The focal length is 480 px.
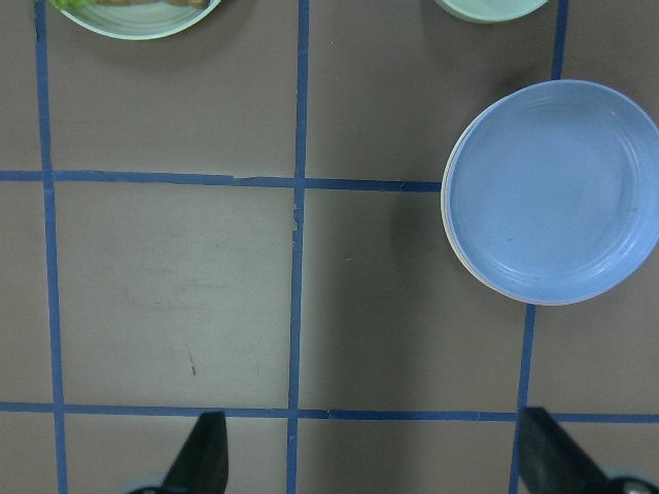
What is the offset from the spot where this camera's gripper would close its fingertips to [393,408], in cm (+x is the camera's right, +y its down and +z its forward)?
(5.2, 10.9, 33.9)

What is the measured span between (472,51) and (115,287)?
0.413 metres

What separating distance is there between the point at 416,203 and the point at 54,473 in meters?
0.470

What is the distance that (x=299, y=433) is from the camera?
1.642ft

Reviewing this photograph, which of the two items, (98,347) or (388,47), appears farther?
(98,347)

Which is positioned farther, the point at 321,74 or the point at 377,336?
the point at 377,336

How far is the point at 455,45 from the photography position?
1.476 ft

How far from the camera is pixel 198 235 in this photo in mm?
467

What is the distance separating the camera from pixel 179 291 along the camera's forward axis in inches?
18.68

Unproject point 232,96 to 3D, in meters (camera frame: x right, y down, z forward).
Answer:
(-0.094, -0.144, 0.450)

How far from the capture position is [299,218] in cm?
46.8

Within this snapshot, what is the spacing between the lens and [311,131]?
0.457 m

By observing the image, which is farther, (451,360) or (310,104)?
(451,360)

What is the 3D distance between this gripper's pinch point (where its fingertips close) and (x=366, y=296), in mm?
322

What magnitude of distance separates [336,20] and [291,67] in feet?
0.195

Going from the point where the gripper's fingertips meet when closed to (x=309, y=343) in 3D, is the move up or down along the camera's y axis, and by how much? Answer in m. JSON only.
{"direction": "down", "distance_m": 0.039}

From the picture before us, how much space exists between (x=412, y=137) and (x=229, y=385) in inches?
12.20

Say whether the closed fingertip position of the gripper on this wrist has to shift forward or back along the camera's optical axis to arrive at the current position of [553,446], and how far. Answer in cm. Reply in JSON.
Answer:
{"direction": "back", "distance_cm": 3.7}

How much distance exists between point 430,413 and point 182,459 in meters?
0.426

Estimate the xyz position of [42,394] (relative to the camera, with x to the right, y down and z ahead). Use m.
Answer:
(-0.296, 0.149, 0.486)

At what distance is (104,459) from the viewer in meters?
0.499

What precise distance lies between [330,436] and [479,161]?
31.9 cm

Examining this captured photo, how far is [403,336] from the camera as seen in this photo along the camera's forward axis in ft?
1.604

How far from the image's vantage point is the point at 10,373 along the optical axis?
1.582 feet

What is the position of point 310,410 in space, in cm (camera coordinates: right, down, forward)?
(-2.3, 16.8, 49.7)
